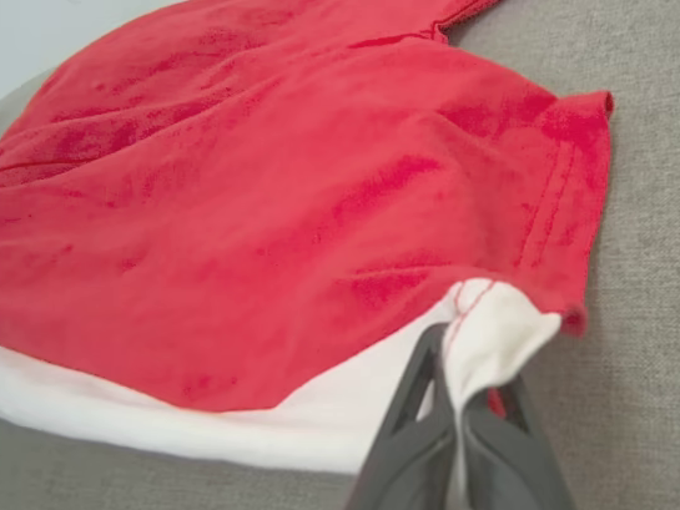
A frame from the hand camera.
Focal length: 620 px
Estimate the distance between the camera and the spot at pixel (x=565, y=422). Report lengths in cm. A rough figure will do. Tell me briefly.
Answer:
About 14 cm.
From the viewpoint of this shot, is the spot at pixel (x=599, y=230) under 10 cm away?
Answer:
nope
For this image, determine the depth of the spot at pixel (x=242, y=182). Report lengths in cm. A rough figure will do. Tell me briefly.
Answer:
The depth is 24 cm.
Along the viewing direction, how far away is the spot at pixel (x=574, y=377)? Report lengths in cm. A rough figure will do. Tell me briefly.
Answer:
Around 14 cm.
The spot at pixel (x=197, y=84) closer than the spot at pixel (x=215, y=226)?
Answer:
nope
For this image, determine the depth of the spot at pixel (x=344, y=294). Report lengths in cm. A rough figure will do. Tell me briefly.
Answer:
About 17 cm from the camera.
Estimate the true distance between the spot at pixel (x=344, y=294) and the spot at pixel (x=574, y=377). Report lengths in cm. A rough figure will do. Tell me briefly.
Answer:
~6 cm
